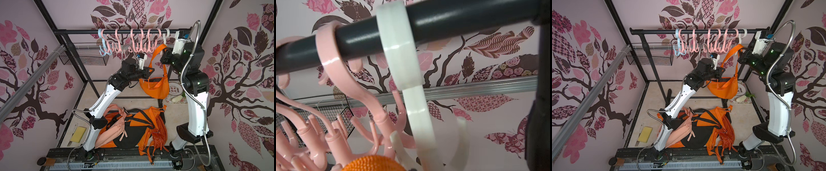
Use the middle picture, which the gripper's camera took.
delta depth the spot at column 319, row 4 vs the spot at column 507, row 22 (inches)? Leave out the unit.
17.6

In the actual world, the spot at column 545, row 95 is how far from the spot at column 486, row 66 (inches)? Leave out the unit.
17.9

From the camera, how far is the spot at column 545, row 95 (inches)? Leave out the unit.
3.2

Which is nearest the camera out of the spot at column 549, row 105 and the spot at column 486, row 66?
spot at column 549, row 105

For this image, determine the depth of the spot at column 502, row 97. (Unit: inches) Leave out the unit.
21.5

